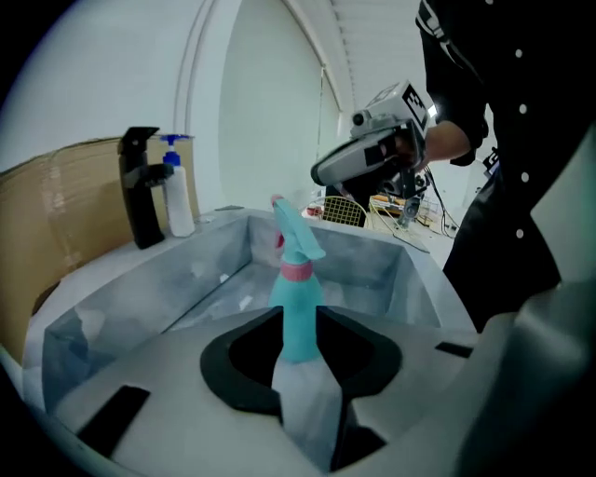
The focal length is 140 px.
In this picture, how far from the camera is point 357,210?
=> 1097 millimetres
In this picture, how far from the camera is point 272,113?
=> 750 millimetres
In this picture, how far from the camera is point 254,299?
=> 258 millimetres
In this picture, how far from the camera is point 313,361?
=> 159 millimetres
